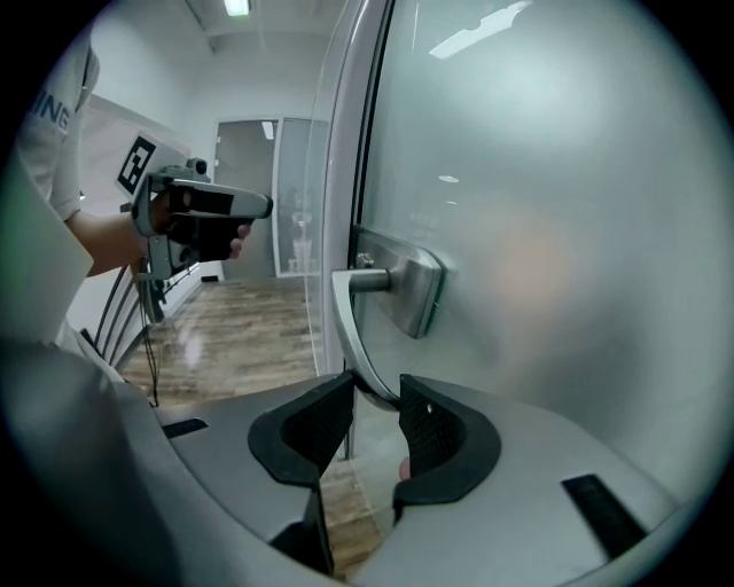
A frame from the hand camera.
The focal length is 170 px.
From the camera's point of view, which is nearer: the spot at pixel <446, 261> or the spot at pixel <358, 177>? the spot at pixel <446, 261>
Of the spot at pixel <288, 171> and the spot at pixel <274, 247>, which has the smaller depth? the spot at pixel <288, 171>
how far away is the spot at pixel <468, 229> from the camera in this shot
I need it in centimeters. approximately 11 cm
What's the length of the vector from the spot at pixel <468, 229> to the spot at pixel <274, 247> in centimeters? approximately 271 cm
